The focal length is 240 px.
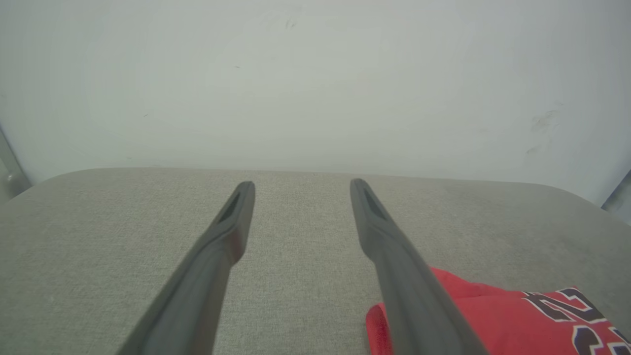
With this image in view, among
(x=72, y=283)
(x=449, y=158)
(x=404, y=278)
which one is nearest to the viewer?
(x=404, y=278)

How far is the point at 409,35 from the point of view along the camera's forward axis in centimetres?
52.7

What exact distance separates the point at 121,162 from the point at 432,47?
2.612ft

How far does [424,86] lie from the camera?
0.583m

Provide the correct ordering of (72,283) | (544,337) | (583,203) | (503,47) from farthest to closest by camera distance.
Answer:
(503,47)
(583,203)
(72,283)
(544,337)

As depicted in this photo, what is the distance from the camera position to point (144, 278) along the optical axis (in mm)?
232

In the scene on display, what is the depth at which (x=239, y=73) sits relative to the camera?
526 mm

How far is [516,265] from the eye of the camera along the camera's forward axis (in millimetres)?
293

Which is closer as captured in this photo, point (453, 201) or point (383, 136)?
point (453, 201)

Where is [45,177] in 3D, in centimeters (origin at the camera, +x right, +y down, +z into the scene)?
(-69.6, 2.1, 59.5)

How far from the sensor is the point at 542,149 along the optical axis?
2.345ft

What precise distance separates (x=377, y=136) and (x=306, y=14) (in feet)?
1.066

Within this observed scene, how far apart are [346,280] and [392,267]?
20.6 centimetres

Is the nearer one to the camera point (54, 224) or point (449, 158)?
point (54, 224)

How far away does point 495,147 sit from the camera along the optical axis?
2.270ft

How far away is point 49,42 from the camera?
0.461 m

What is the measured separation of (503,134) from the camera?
674 mm

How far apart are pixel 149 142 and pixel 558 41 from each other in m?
1.037

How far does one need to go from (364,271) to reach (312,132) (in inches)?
15.84

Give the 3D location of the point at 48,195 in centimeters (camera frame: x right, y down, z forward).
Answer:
(-39.3, 3.9, 34.0)

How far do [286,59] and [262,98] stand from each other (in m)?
0.101

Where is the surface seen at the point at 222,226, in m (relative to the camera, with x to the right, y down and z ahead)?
(-0.030, 0.018, 0.078)
